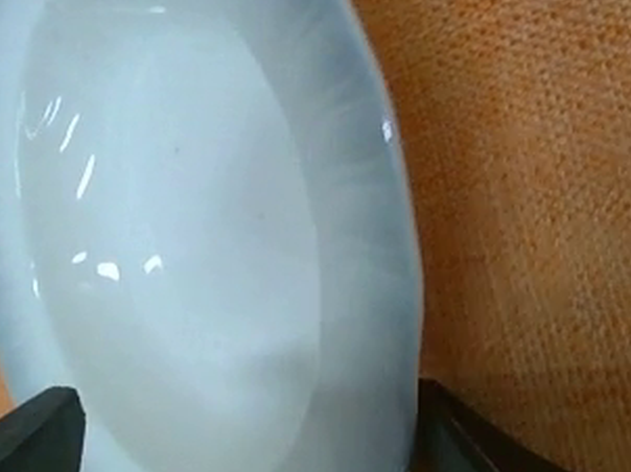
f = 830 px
<question>Point to a can, then give the depth in cm. Return JSON.</question>
<answer>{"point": null, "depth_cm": null}</answer>
<question>Estimate the distance from the camera to the point at 209,203. Report lengths in cm. Return JSON.</question>
<answer>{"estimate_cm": 20.0}</answer>
